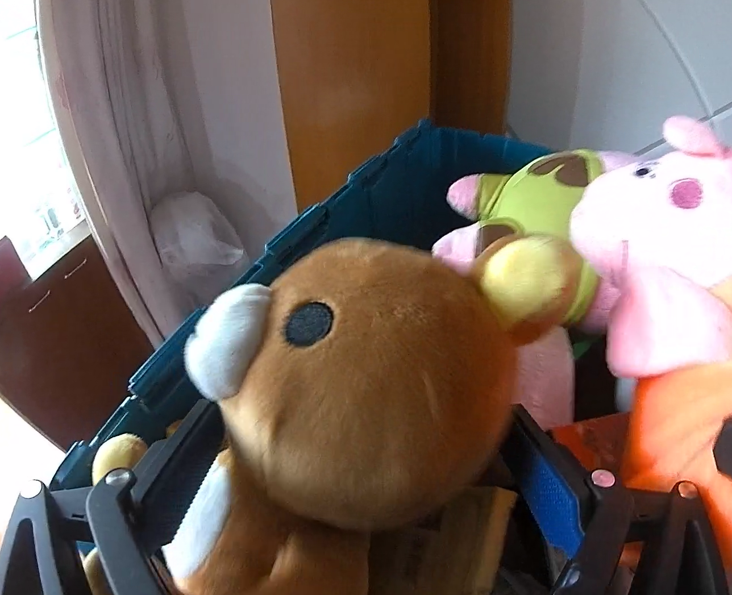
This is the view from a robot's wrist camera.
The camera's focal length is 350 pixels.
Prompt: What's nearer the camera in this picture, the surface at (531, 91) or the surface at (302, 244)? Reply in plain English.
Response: The surface at (302, 244), I think.

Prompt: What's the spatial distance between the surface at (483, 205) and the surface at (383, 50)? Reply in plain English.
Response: About 0.407 m.

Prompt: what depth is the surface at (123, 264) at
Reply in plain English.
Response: Around 0.880 m.

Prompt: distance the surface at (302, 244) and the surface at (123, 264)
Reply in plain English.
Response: Straight line: 0.947 m.

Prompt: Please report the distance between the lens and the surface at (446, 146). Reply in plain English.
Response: I'd say 0.467 m.

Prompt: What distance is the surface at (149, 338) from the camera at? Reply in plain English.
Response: About 1.064 m.

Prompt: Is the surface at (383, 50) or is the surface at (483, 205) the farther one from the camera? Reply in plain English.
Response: the surface at (383, 50)

